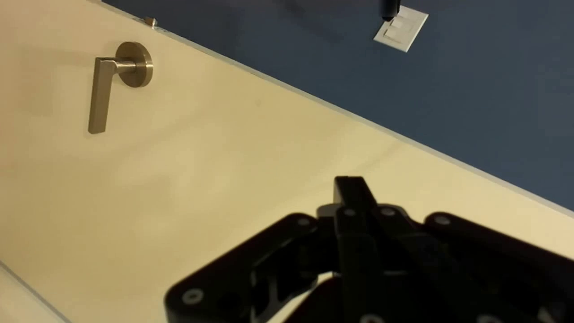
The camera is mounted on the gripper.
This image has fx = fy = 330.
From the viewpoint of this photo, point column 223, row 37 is 117 centimeters away.
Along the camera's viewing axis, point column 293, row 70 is 111 centimeters out.
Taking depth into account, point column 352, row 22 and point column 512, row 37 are 48 centimeters apart.
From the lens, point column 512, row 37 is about 98 centimeters away.
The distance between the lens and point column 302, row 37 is 113 centimeters.
